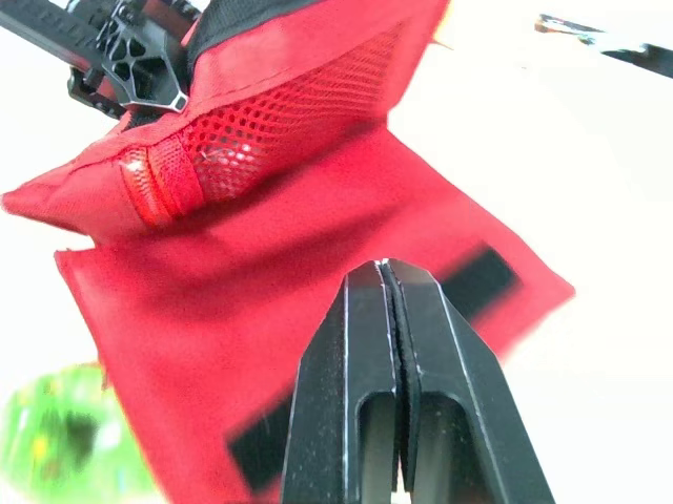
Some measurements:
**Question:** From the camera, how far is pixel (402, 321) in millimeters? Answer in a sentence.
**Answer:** It's 68 millimeters away.

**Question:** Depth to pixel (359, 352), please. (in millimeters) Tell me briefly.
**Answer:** Roughly 62 millimeters from the viewpoint.

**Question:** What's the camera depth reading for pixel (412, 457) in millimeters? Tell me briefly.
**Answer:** 62 millimeters.

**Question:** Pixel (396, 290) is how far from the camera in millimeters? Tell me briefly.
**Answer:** About 75 millimeters from the camera.

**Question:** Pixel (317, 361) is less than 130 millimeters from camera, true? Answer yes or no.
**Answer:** Yes

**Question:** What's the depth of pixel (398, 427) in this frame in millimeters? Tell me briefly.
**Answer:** Maybe 61 millimeters.

